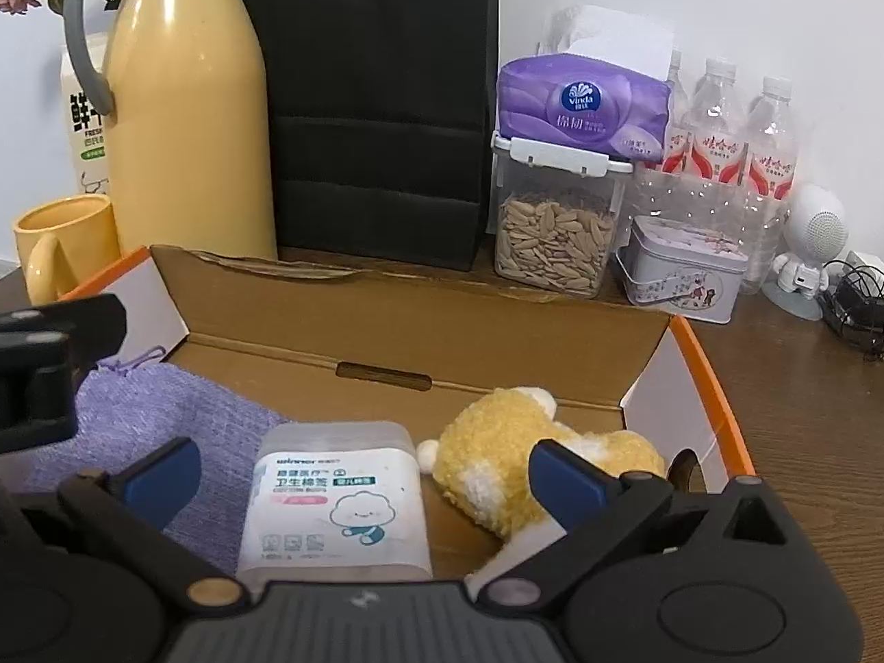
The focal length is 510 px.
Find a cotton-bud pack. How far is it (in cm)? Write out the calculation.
Pixel: (335, 503)
Endpoints: (246, 508), (422, 497)
Span in the image = √((422 - 246)² + (508 - 497)²) = 176 px
Real span ≈ 6.2 cm
Distance = focal length × real span / span in the image = 510 × 6.2 / 176 = 18.0 cm
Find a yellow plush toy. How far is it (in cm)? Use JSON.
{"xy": [509, 459], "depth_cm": 18.7}
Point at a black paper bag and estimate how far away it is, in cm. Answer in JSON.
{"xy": [379, 89], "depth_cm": 40.5}
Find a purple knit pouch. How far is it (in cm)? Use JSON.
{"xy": [160, 418], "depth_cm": 20.6}
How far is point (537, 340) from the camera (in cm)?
27.0
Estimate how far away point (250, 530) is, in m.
0.157
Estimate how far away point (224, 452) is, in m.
0.210
